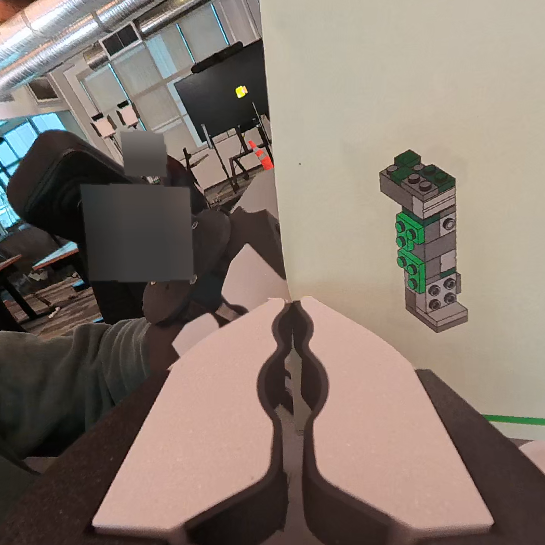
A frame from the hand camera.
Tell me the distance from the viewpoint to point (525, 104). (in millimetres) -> About 116 millimetres
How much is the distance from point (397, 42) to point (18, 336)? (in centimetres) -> About 54.0 centimetres
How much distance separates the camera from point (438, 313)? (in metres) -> About 0.136 metres
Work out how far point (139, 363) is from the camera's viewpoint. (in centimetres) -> About 46.4 centimetres
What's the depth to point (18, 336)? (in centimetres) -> About 51.6 centimetres
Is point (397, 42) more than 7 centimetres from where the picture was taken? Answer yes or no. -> Yes
